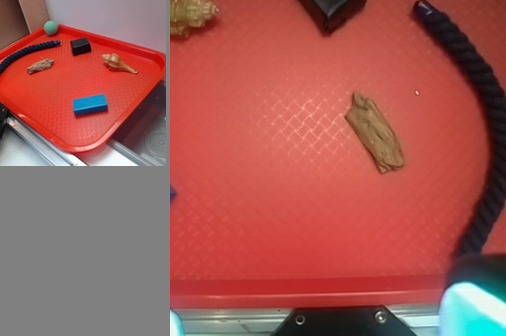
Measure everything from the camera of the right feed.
1. Could you tell me the width of the wood chip at [376, 133]? Use a full sentence.
The real-world width of the wood chip at [376, 133] is close to 2.5 centimetres.
2. What size is the wood chip at [376, 133] along its longest edge? Use a full sentence.
The object referred to as the wood chip at [376, 133] is roughly 6.2 centimetres long.
3. camera to the red tray at [255, 276] distance pls
Use a full sentence.
Measured from the camera, the red tray at [255, 276] is 27.7 centimetres away.
